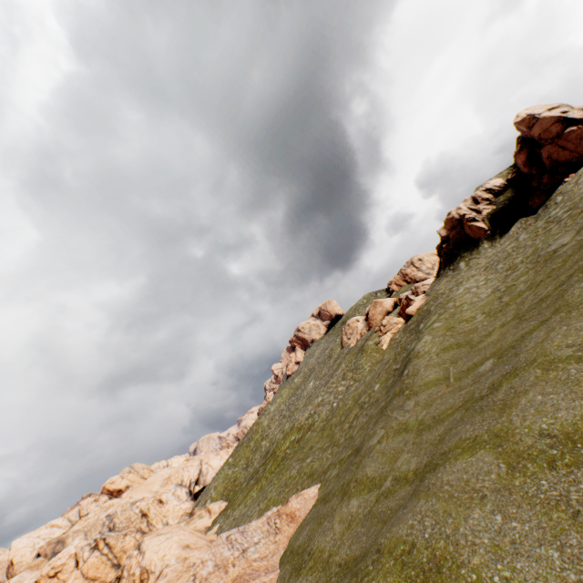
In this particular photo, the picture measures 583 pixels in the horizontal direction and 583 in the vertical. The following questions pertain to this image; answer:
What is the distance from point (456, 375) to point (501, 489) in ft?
30.5

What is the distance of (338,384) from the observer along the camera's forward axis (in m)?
54.6

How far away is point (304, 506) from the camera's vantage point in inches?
688

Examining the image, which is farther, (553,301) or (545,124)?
(545,124)

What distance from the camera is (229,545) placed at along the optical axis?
15.1m

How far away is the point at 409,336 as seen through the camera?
2984 centimetres

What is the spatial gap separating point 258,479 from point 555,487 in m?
48.8

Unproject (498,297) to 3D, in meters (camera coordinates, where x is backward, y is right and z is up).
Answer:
(-18.84, 13.40, -0.38)

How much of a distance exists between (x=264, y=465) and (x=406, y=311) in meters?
36.1

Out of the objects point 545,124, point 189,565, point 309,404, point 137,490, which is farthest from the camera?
point 137,490

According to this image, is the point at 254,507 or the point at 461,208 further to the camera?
the point at 461,208

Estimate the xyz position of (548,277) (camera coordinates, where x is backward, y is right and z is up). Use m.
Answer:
(-14.34, 12.66, 0.69)

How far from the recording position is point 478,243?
3142 cm

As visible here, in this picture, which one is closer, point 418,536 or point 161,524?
point 418,536

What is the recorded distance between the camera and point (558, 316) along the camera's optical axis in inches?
366

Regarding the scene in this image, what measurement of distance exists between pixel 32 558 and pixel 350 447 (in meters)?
92.0

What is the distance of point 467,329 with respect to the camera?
17.8 metres

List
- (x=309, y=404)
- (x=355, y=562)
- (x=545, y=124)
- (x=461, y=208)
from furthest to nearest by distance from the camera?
(x=309, y=404), (x=461, y=208), (x=545, y=124), (x=355, y=562)

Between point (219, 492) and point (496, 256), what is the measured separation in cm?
6943

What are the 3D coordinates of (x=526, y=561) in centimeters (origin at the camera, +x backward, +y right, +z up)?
(-414, 335, -384)

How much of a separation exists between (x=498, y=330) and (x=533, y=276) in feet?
16.3

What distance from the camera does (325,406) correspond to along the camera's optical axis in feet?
164

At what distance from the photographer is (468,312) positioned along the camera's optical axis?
20.0 metres
